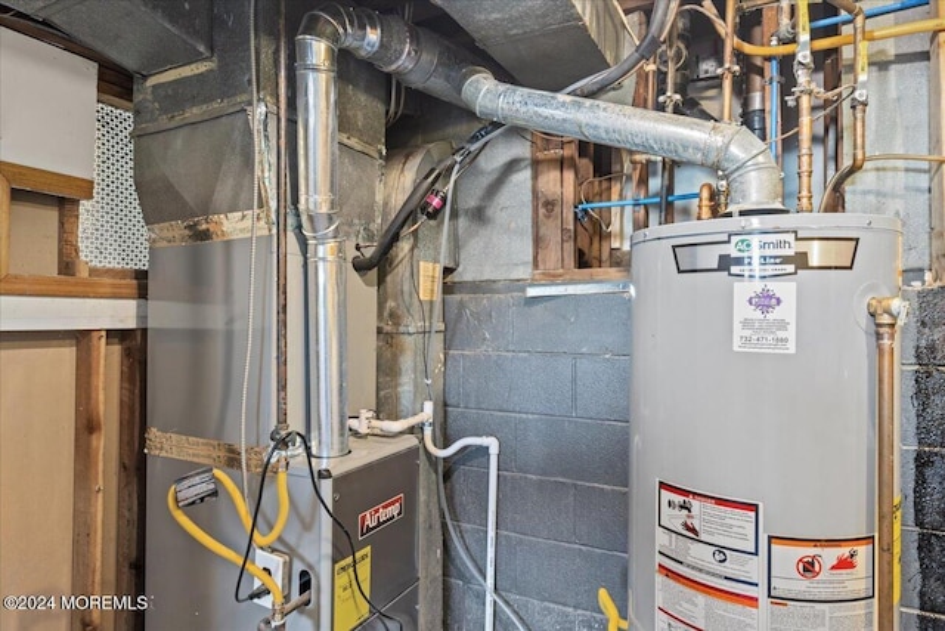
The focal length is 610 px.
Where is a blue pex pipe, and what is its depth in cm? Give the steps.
Location: (634, 201)
Edges: (575, 207), (697, 195)
Size in the image = sqrt((697 - 575)^2 + (207 - 195)^2) = 123 px
Physical size ≈ 35.4 cm
Distance = focal length * physical size / size in the image = 610 * 35.4 / 123 = 175.6 cm
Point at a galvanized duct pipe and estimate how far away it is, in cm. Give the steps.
Location: (322, 243)
Edges: (313, 36), (331, 455)
Size in the image = sqrt((331 - 313)^2 + (455 - 36)^2) = 419 px
Physical size ≈ 96.1 cm
Distance = focal length * physical size / size in the image = 610 * 96.1 / 419 = 139.9 cm
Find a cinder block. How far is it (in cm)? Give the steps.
Location: (573, 449)
Edges: (517, 442), (628, 457)
Size in the image = sqrt((628 - 517)^2 + (457 - 442)^2) = 112 px
Physical size ≈ 31.8 cm
Distance = focal length * physical size / size in the image = 610 * 31.8 / 112 = 173.2 cm
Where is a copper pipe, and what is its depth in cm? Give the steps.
Location: (805, 152)
Edges: (805, 92), (805, 212)
Size in the image = 212 - 92 = 120 px
Physical size ≈ 27.2 cm
Distance = focal length * physical size / size in the image = 610 * 27.2 / 120 = 138.3 cm
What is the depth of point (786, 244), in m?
1.05
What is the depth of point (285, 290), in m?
1.40
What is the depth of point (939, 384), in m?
1.38
